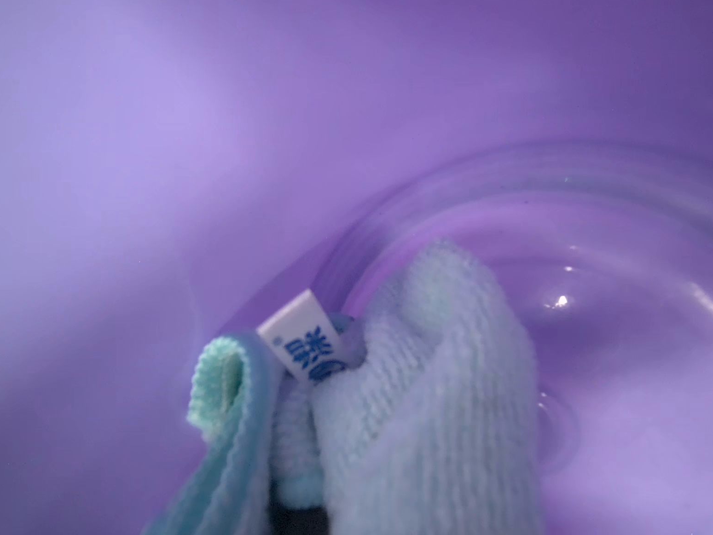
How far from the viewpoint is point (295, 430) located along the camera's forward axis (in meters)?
0.071

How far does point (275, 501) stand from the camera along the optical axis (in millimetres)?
68

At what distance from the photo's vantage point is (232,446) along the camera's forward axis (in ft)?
0.232

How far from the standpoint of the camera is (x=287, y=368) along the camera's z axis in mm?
75

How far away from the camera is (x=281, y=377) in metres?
0.076

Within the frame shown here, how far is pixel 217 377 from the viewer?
8.8 cm

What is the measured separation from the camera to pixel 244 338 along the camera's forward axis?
0.079m

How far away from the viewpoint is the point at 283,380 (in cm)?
7.6

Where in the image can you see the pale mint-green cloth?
[426, 396]
